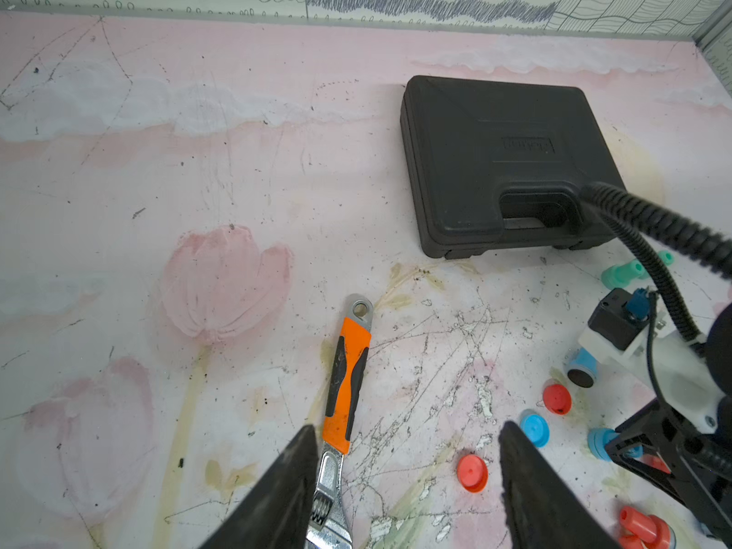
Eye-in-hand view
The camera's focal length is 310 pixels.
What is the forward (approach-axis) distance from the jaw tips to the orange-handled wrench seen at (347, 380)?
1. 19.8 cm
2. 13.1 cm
2.
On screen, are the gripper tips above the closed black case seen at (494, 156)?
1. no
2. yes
1.
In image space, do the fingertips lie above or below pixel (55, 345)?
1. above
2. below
2.
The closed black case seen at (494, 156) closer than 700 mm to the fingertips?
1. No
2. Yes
2.
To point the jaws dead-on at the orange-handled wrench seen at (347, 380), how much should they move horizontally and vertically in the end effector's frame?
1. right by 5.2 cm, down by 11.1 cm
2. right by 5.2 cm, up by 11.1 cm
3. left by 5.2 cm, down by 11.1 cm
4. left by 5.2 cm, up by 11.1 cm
3.
